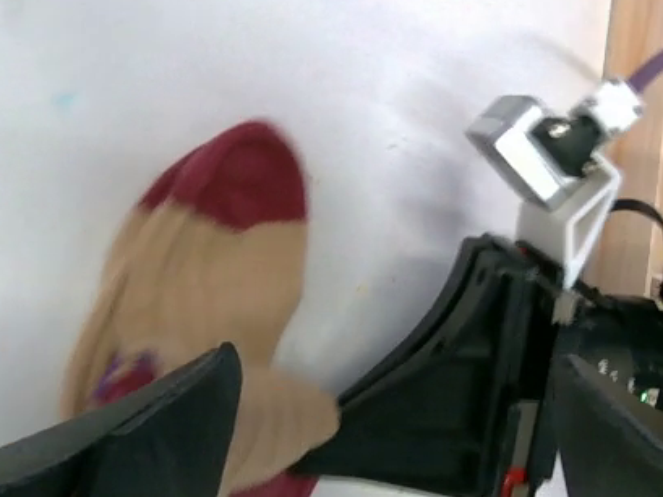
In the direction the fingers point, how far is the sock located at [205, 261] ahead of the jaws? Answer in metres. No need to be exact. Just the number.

0.08

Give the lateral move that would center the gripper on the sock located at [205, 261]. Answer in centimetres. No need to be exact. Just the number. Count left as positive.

+8

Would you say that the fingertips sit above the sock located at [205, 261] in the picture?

no

